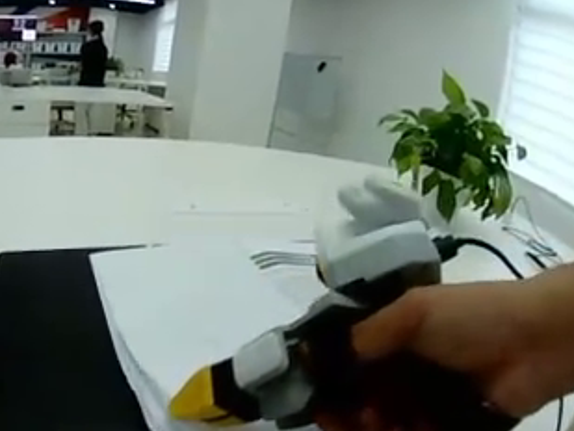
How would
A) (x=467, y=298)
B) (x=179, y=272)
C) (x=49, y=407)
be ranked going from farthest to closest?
(x=179, y=272) → (x=49, y=407) → (x=467, y=298)

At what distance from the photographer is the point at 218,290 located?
0.393m

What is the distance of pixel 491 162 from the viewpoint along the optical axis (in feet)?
2.982

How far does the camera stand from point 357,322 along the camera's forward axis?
186mm

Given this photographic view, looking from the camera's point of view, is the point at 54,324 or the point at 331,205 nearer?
the point at 54,324

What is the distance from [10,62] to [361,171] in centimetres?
430.2

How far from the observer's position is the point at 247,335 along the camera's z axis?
33.6cm

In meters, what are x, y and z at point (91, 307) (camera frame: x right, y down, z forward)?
(-0.176, 0.083, 0.317)

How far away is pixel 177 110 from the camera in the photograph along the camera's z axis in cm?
300.8

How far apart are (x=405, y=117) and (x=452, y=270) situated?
1.728ft

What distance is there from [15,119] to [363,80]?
2727 millimetres

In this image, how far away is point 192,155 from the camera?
3.310 feet

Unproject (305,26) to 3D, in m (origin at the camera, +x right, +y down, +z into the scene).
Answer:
(0.309, -1.990, 3.837)

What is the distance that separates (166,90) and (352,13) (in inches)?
74.38

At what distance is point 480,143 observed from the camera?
3.003 feet

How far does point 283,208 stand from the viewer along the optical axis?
739mm

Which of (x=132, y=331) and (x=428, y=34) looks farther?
(x=428, y=34)

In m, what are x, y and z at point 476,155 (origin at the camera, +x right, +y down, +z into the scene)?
(0.487, -0.161, 0.900)

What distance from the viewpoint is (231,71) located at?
289.1cm

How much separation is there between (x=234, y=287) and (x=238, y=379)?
0.722 feet

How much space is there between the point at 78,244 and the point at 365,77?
326.2 cm

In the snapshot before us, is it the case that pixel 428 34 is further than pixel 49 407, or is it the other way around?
pixel 428 34

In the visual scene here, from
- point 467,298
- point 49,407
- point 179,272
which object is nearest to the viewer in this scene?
point 467,298
